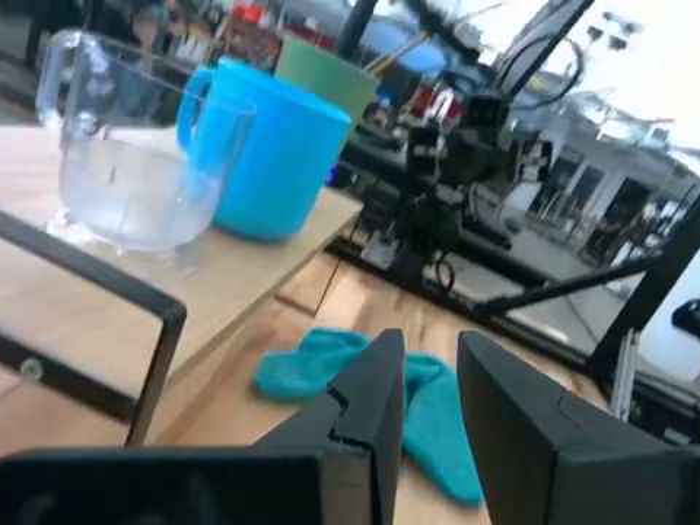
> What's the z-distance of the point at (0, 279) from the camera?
18.0 cm
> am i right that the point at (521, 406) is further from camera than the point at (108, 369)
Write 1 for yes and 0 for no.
0
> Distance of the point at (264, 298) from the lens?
27.9 cm
